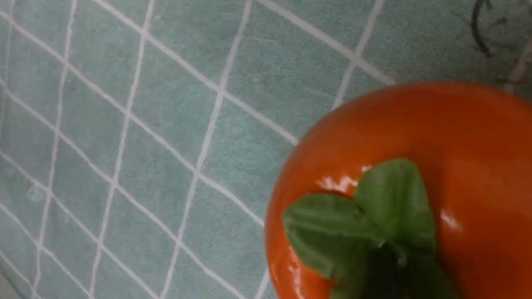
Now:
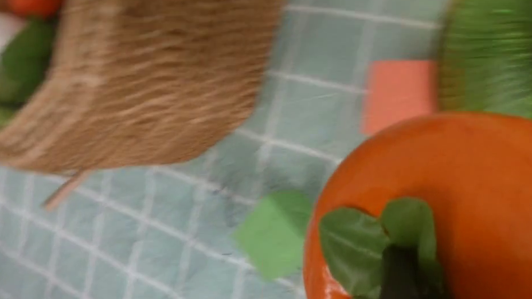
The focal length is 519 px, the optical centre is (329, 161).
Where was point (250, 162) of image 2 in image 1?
out of view
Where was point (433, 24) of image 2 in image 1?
out of view
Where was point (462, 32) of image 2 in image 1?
out of view
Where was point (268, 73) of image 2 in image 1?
out of view
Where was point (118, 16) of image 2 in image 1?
out of view
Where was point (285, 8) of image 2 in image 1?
out of view
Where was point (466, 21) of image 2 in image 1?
out of view
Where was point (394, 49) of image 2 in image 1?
out of view
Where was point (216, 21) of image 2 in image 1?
out of view
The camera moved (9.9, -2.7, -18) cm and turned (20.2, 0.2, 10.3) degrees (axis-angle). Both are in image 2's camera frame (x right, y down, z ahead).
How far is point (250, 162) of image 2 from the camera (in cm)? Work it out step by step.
Match in image 1: out of view, so can't triangulate
Estimated depth ≈ 33.6 cm
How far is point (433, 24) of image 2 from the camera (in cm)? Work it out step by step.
Match in image 1: out of view, so can't triangulate
Estimated depth ≈ 27.6 cm
